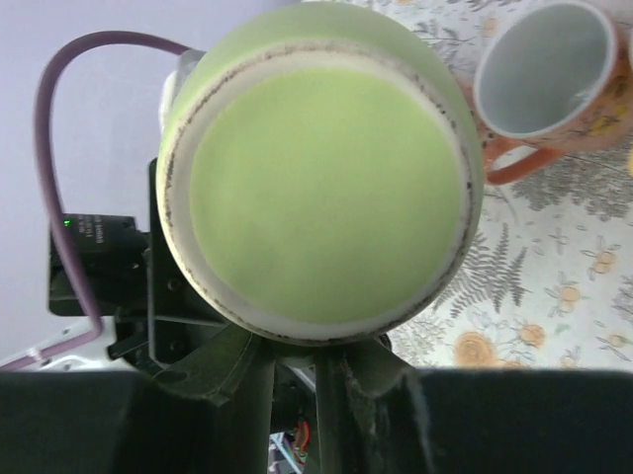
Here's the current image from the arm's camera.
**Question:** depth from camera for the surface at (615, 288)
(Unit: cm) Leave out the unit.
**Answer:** 30.8

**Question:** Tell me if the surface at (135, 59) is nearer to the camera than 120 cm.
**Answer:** Yep.

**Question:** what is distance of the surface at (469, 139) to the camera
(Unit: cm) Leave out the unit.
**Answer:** 7.5

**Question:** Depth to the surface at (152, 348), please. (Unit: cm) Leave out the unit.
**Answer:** 20.5

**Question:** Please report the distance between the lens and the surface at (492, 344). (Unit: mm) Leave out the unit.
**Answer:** 376

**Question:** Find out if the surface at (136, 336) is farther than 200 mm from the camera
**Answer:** Yep.

